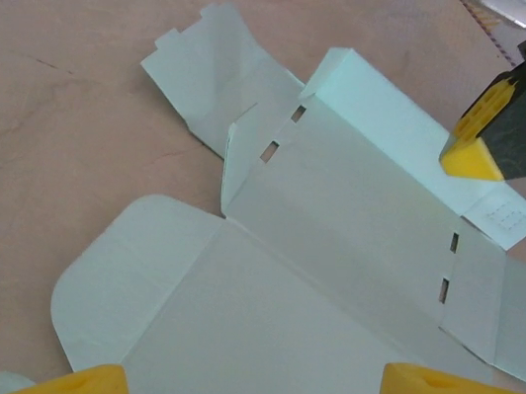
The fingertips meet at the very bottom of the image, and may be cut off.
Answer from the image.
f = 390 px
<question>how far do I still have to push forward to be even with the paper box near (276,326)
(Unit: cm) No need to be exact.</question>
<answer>8 cm.</answer>
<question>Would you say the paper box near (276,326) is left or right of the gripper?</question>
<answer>Right.</answer>
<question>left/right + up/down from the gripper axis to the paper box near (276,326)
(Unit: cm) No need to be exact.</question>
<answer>Right by 1 cm, then down by 5 cm.</answer>
